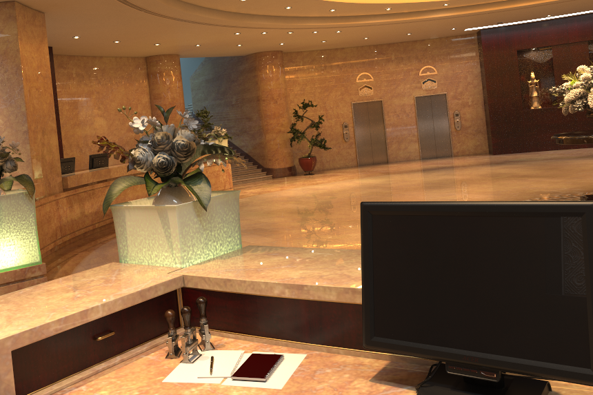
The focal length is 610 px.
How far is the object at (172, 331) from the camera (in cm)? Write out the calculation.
Opposite edges: (171, 309), (173, 358)
Actual size ≈ 16.7 cm
Apparent size = √((173 - 171)² + (358 - 309)²) = 49 px
Distance = focal length · actual size / apparent size = 610 · 16.7 / 49 = 207.9 cm
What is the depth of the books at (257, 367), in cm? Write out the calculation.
Opposite edges: (231, 377), (282, 354)
Actual size ≈ 17.1 cm
Apparent size = √((282 - 231)² + (377 - 354)²) = 56 px
Distance = focal length · actual size / apparent size = 610 · 17.1 / 56 = 186.3 cm
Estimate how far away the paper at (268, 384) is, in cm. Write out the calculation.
Opposite edges: (226, 379), (285, 383)
Actual size ≈ 18.2 cm
Apparent size = √((285 - 226)² + (383 - 379)²) = 59 px
Distance = focal length · actual size / apparent size = 610 · 18.2 / 59 = 188.2 cm
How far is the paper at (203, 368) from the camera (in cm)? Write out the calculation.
Opposite edges: (163, 381), (243, 350)
Actual size ≈ 27.4 cm
Apparent size = √((243 - 163)² + (381 - 350)²) = 86 px
Distance = focal length · actual size / apparent size = 610 · 27.4 / 86 = 194.3 cm
